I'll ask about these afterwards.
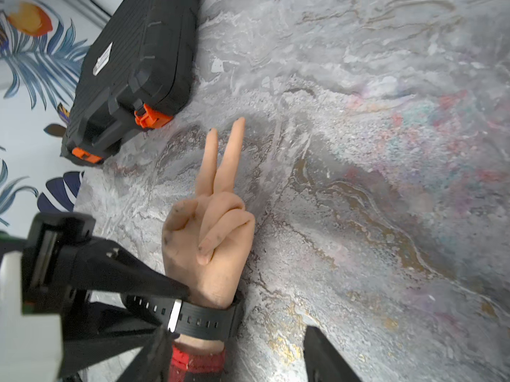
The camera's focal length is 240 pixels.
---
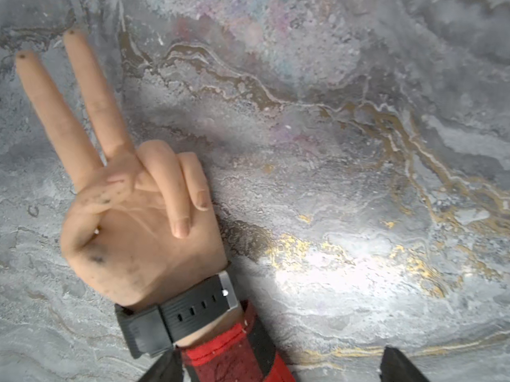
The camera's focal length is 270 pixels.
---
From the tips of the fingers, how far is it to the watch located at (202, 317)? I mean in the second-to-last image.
Around 0.098 meters, I'd say.
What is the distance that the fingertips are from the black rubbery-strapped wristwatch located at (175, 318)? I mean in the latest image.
0.091 meters from the fingertips.
